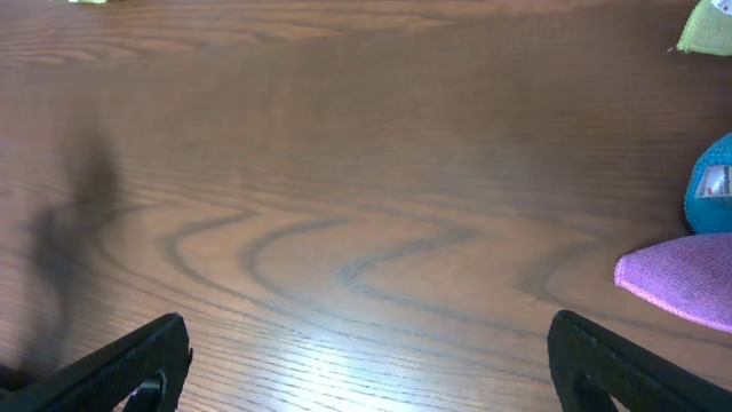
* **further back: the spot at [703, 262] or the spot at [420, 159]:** spot at [420, 159]
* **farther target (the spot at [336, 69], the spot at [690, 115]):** spot at [336, 69]
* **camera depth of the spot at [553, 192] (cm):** 26
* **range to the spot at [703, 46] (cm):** 24
